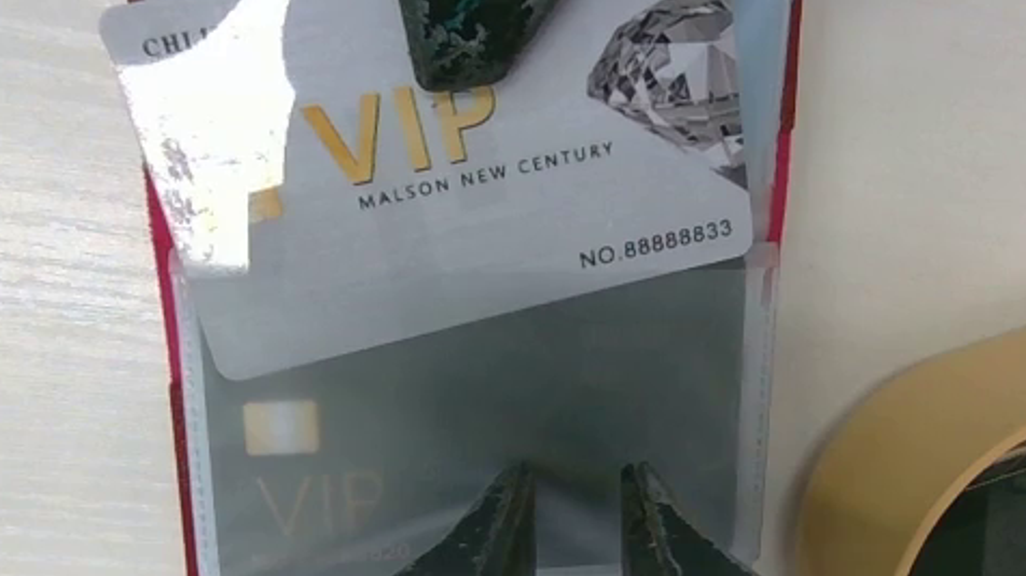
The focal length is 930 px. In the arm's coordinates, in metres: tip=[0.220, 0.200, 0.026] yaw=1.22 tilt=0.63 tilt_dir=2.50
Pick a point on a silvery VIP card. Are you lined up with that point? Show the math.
Silvery VIP card: pixel (389, 210)
Going straight down, the gripper lands at: (570, 471)
Offset right in the picture ≈ -0.026 m
Offset up in the picture ≈ 0.043 m
Picture right, in the arm's axes = (cos(yaw), sin(yaw)) = (cos(1.22), sin(1.22)) = (0.344, 0.939)
Picture up, in the arm's axes = (-sin(yaw), cos(yaw)) = (-0.939, 0.344)
Move = offset right * picture right + offset up * picture up = -0.026 * (0.344, 0.939) + 0.043 * (-0.939, 0.344) = (-0.049, -0.010) m
New position = tip + move = (0.220, 0.200) + (-0.049, -0.010) = (0.171, 0.190) m
Distance to move = sqrt((-0.049)^2 + (-0.010)^2) = 0.050 m
Lined up (within 0.02 m)? 0.050 >= 0.02, so no
